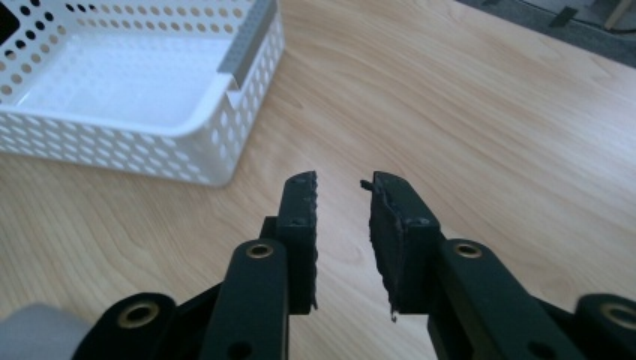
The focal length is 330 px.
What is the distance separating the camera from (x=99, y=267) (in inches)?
8.29

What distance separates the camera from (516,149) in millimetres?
220

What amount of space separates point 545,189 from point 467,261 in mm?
175

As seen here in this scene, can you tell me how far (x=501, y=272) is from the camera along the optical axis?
64 mm

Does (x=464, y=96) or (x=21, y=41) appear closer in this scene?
(x=464, y=96)

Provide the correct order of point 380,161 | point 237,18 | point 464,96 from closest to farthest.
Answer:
point 380,161
point 464,96
point 237,18

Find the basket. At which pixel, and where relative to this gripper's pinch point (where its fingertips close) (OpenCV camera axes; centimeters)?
(143,96), offset (-16.4, -8.3, 17.7)

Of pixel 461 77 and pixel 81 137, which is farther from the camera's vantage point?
pixel 461 77

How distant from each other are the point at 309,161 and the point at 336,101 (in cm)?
6.0

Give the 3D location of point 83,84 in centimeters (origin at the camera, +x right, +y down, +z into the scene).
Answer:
(-22.3, -9.2, 30.8)

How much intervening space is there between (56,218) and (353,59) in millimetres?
263

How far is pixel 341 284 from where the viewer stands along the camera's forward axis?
0.615ft

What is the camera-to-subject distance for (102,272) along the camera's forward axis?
20.9 centimetres

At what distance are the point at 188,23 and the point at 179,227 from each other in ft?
0.679

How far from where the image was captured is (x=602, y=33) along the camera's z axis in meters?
1.215

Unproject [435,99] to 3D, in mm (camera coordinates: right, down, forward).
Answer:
(92, -63, 250)

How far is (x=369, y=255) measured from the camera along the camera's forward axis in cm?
19.4

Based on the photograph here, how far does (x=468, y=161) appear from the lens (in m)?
0.219
